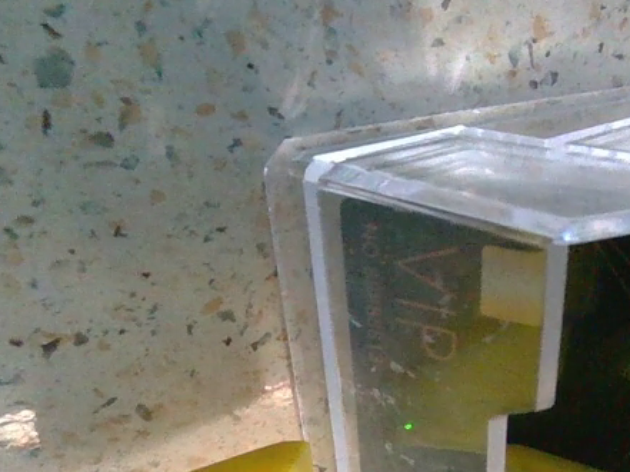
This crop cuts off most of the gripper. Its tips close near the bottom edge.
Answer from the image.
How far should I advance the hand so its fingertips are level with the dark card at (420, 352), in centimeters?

Approximately 0.6cm.

